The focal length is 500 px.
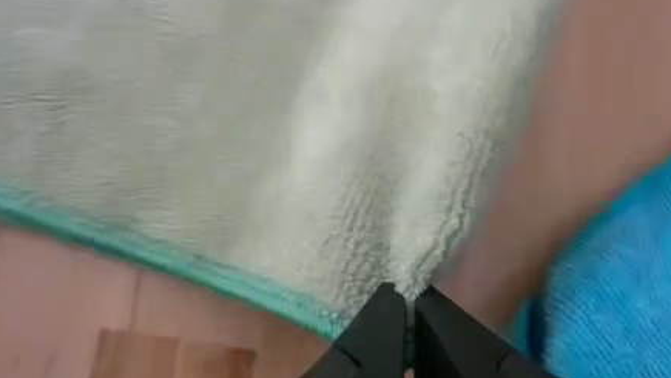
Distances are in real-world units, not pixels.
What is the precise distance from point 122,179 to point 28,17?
0.055m

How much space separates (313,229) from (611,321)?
0.302 feet

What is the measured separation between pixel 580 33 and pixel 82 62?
0.159 metres

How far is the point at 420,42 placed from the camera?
156mm

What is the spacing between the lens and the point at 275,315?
5.56 inches

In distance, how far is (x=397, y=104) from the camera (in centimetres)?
14.9

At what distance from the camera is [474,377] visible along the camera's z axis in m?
0.063

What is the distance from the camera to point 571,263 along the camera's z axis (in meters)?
0.146

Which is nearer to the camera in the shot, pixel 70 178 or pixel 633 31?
pixel 70 178

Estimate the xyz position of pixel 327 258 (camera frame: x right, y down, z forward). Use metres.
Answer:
(-0.002, 0.019, 0.138)

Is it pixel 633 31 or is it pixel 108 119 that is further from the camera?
pixel 633 31

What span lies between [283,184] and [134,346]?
6.0 centimetres

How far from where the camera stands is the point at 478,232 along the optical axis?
0.150 metres

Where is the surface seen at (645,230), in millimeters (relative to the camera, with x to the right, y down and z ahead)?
(97, 13, 149)

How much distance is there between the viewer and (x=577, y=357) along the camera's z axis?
0.136 metres

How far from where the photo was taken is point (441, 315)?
0.277 ft

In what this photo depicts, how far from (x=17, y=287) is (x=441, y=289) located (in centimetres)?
11.8

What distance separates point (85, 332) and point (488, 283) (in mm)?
115

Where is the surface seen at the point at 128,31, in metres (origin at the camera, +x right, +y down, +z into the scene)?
(-0.061, -0.046, 0.154)

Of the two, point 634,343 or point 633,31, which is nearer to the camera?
point 634,343

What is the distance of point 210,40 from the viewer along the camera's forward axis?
0.156 meters
